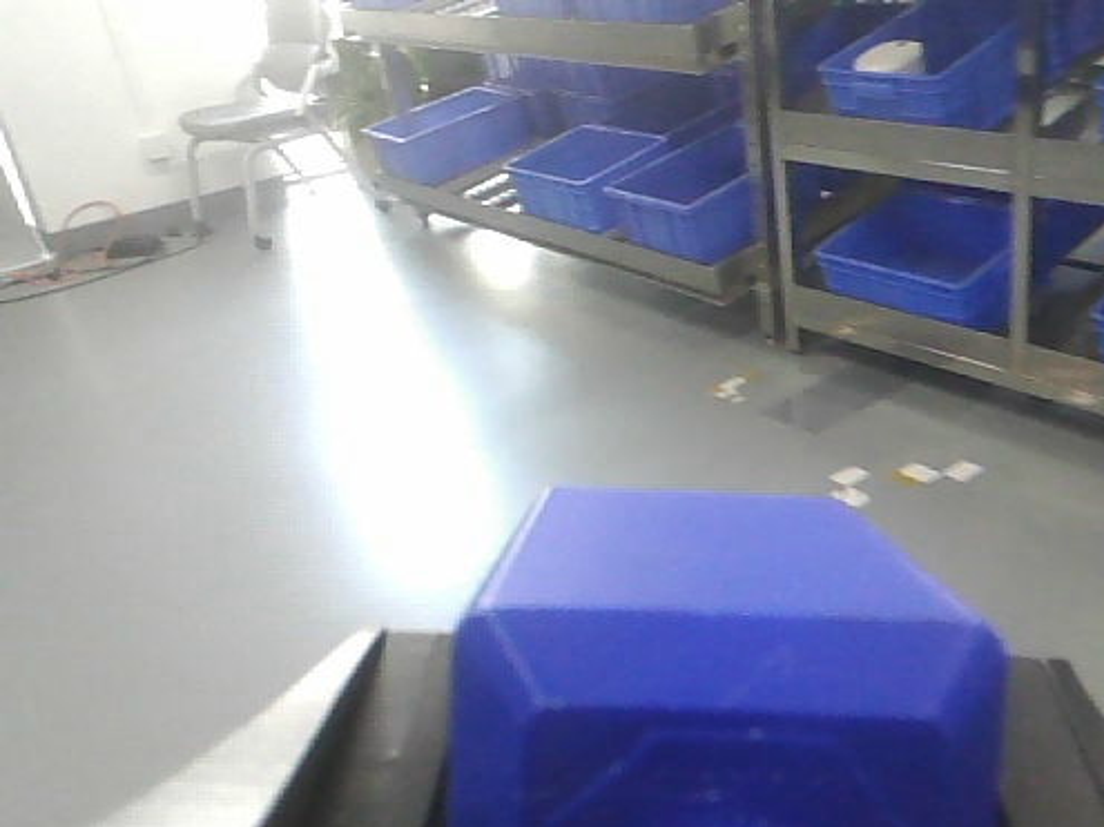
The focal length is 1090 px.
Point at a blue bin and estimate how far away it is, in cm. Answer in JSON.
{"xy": [725, 741], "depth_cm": 7.6}
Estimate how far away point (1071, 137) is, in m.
1.921
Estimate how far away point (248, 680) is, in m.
1.794
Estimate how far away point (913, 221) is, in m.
2.537
